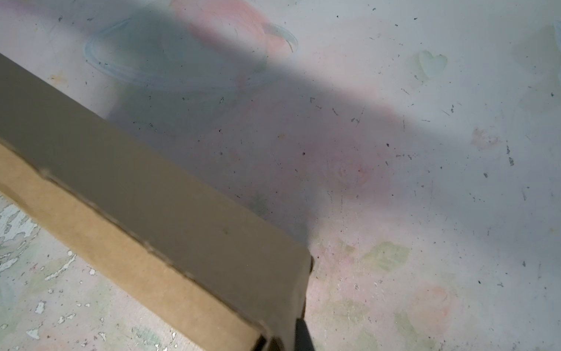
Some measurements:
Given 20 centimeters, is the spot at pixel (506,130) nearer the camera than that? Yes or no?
no
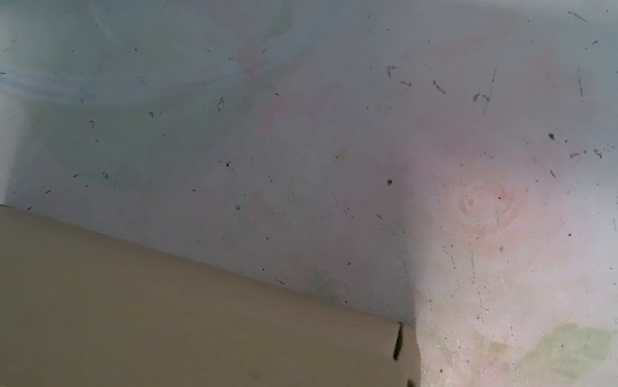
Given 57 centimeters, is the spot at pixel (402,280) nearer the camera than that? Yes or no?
yes
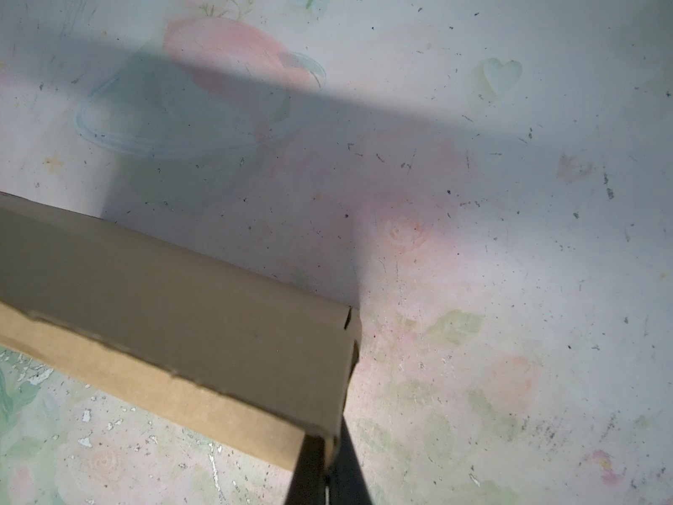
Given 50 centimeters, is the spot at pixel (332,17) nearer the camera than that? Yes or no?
yes
